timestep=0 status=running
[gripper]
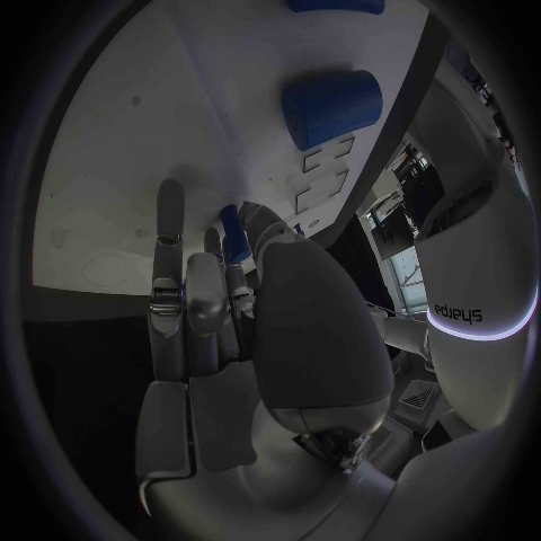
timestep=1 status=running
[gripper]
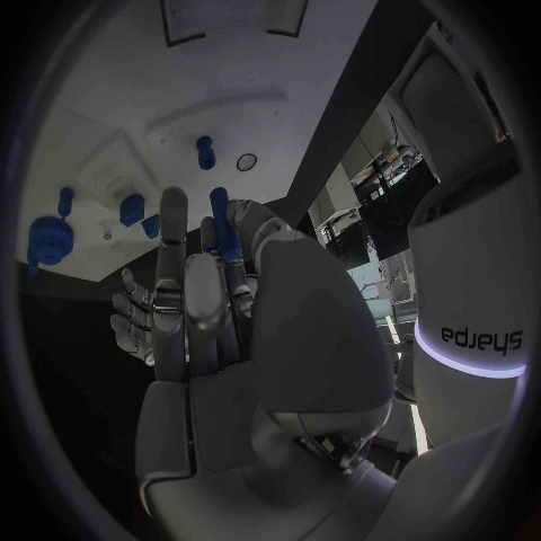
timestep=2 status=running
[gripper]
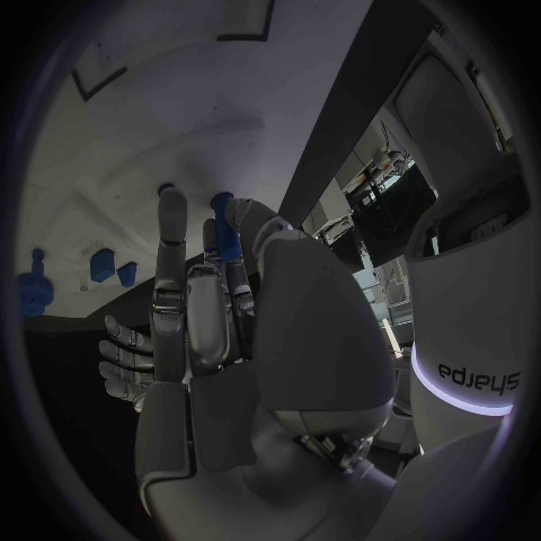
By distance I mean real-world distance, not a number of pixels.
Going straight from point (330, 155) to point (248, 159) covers 11.0 centimeters.
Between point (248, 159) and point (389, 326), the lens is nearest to point (248, 159).
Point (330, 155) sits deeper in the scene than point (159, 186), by 7.1 centimeters.
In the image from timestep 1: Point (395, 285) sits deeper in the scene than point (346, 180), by 132.0 centimeters.
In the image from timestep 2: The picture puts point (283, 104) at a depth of 7.6 centimeters.
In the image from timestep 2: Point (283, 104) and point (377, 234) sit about 116.3 centimeters from each other.
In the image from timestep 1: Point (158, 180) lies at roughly 10.8 centimeters from the camera.
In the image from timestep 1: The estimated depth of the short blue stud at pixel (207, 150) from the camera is 9.6 centimeters.
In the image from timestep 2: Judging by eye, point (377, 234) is 91.4 centimeters from the camera.
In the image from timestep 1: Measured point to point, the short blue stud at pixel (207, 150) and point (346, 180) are 162.6 centimeters apart.
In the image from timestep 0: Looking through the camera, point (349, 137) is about 11.4 centimeters away.
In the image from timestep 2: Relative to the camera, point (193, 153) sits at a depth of 7.4 centimeters.
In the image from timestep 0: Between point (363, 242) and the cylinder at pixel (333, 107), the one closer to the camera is the cylinder at pixel (333, 107).
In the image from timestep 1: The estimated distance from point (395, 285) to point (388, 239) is 267.3 centimeters.
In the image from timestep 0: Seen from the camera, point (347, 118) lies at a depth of 6.4 centimeters.
